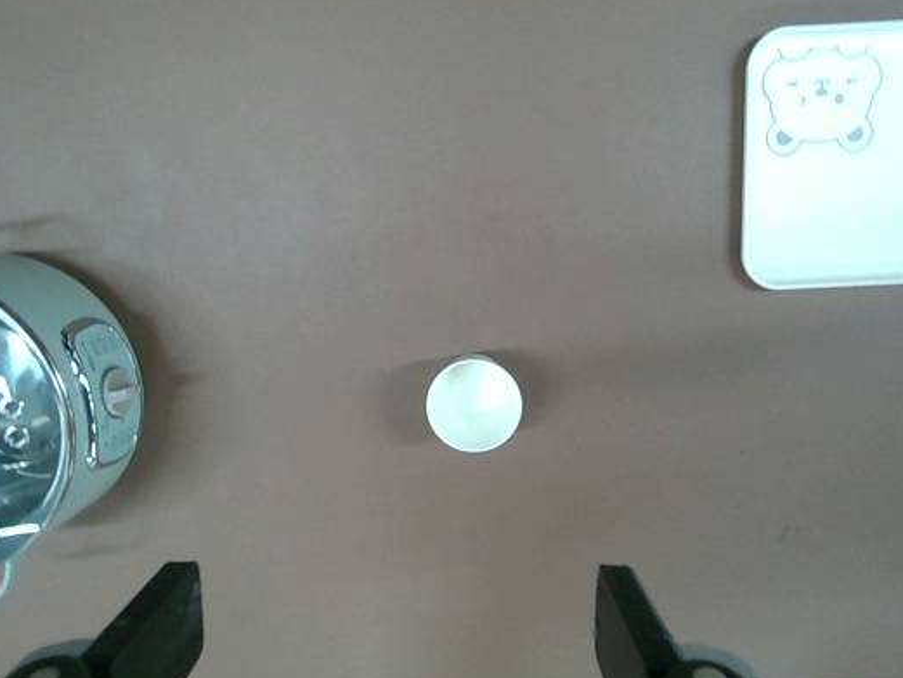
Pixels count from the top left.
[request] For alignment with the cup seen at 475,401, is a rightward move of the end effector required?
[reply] yes
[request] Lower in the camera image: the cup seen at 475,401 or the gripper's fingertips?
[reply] the gripper's fingertips
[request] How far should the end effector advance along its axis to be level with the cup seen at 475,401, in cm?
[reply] 38.2 cm
